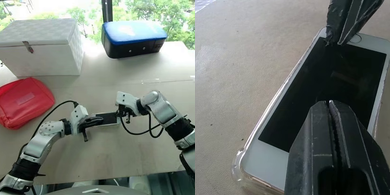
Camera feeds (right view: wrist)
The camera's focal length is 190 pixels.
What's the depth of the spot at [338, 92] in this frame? About 0.116 m.
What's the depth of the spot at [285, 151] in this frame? About 0.094 m.
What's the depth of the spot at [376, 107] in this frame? About 0.109 m.
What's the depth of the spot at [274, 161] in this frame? About 0.092 m.
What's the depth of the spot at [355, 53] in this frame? About 0.131 m.
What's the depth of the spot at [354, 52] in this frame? About 0.131 m.
